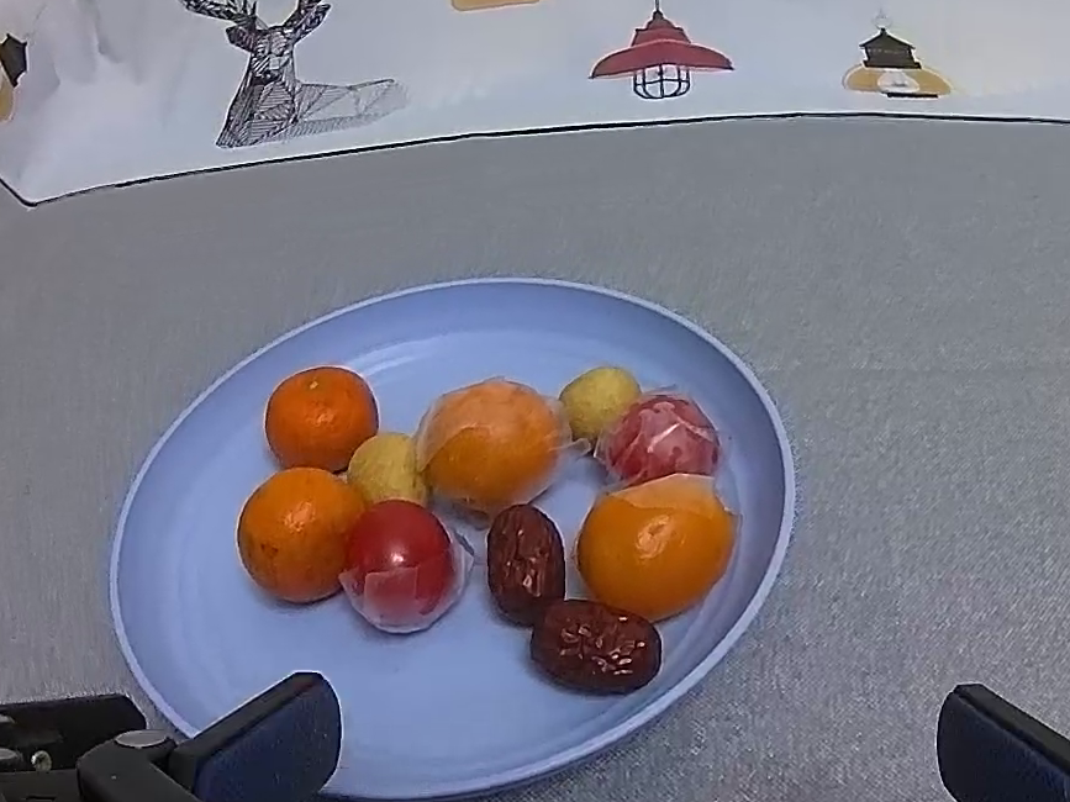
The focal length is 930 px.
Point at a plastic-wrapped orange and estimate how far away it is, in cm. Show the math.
Location: (486, 442)
Opposite edges: (427, 414), (554, 477)
Span in pixels = sqrt((554 - 427)**2 + (477 - 414)**2) = 142 px
True span ~ 4.1 cm
Depth = focal length * true span / span in pixels = 930 * 4.1 / 142 = 26.9 cm
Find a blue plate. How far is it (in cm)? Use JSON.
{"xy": [446, 710], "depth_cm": 22.9}
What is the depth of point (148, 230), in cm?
44.1
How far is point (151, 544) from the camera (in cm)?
25.6
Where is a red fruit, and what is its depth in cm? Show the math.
Location: (664, 437)
Opposite edges: (599, 444), (716, 431)
Span in pixels = sqrt((716 - 599)**2 + (444 - 431)**2) = 118 px
True span ~ 3.4 cm
Depth = focal length * true span / span in pixels = 930 * 3.4 / 118 = 26.8 cm
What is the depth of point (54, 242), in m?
0.446
